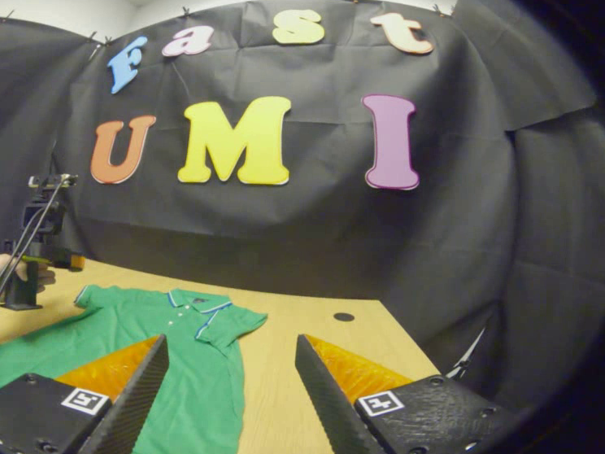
Tell me which of point 73,328 and point 334,332 sits nearer to the lens.
Answer:
point 73,328
Say which is more distant from the camera: point 430,362 or point 293,123.
Answer:
point 293,123
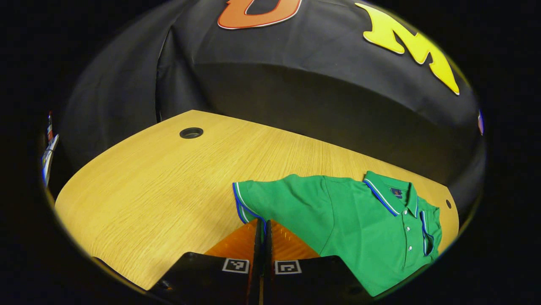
Tell me which of point 281,134 and point 333,231 sits nearer to the lens.
Answer:
point 333,231
Say which is more distant from the camera: point 233,198 or point 193,217.
Answer:
point 233,198
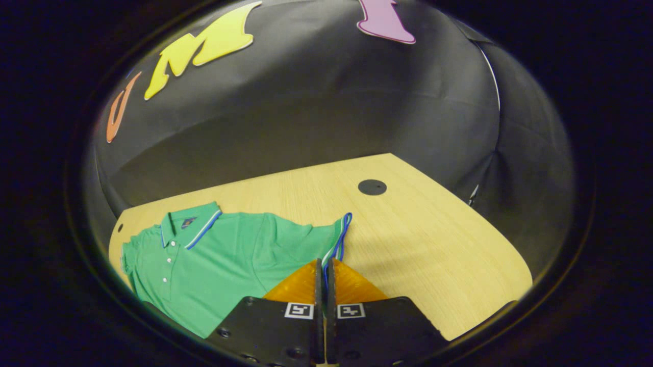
Tell me which of point 280,76 and point 382,125 sits nearer to the lens.
Answer:
point 280,76
Say which is more distant from the camera: point 201,135 or point 281,286.
Answer:
point 201,135
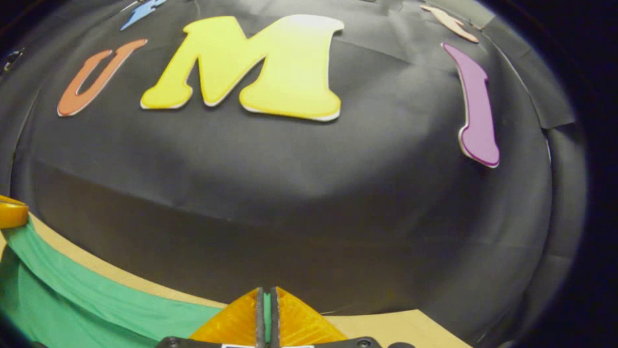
Tell me which of point 193,170 and point 360,306 sits nearer to the lens.
Answer:
point 193,170
